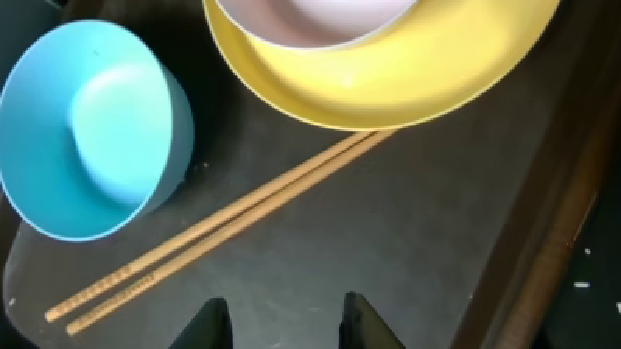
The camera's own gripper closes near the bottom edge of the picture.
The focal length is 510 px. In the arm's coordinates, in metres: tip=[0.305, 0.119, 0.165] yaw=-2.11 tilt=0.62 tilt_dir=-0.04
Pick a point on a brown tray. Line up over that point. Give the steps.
Brown tray: at (413, 231)
Where the gripper would land: (387, 258)
Offset right in the image ≈ 0.013 m
Offset up in the image ≈ 0.014 m
Image right, in the arm's axes = (cos(yaw), sin(yaw)) = (cos(-2.11), sin(-2.11)) = (-0.513, -0.858)
Image up, in the arm's axes = (-sin(yaw), cos(yaw)) = (0.858, -0.513)
Move = offset right · image right + offset up · image up = 0.013 · (-0.513, -0.858) + 0.014 · (0.858, -0.513) = (0.005, -0.018) m
Target = tip + move = (0.305, 0.119) + (0.005, -0.018) = (0.310, 0.101) m
Distance to move = √(0.005² + (-0.018)²) = 0.019 m
Lined up before moving (within 0.02 m)? 0.019 < 0.02, so yes
